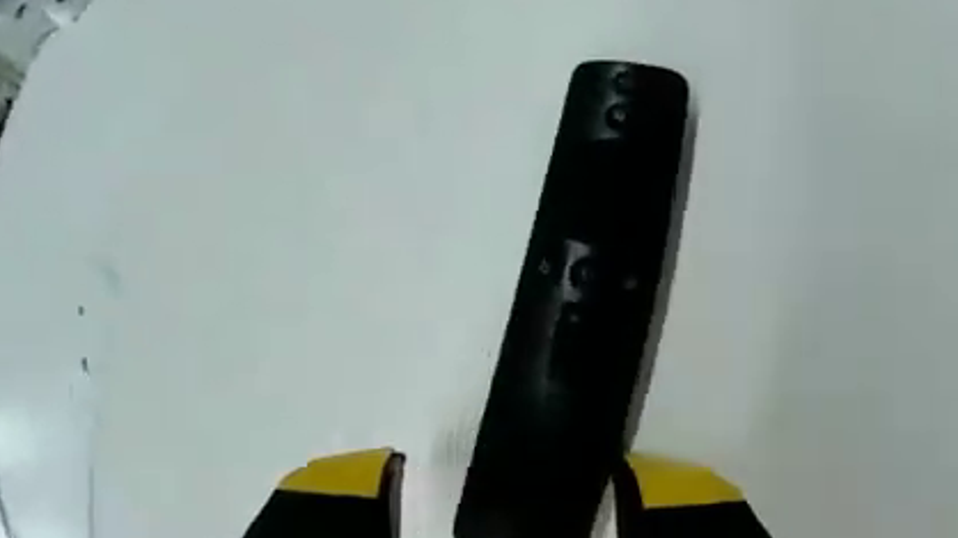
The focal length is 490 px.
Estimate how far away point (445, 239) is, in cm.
15.5
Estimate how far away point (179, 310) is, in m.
0.180
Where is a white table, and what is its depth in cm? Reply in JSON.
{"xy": [216, 198], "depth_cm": 19.0}
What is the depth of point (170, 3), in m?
0.267
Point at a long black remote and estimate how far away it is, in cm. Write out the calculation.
Pixel: (578, 312)
Edges: (514, 299), (656, 336)
Size in the image = sqrt((656 - 514)^2 + (336 - 299)^2) = 147 px
Real size ≈ 4.0 cm
Depth = focal length * real size / size in the image = 490 * 4.0 / 147 = 13.3 cm
